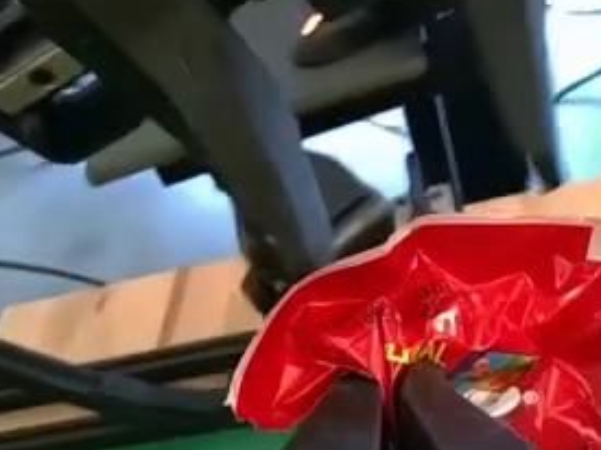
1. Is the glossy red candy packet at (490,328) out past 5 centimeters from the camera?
Yes.
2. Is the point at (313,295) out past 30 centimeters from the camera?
No.
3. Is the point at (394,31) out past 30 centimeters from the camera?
Yes.
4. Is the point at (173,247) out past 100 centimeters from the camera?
Yes.
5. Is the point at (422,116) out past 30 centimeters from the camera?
Yes.
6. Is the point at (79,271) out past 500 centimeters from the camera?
No.
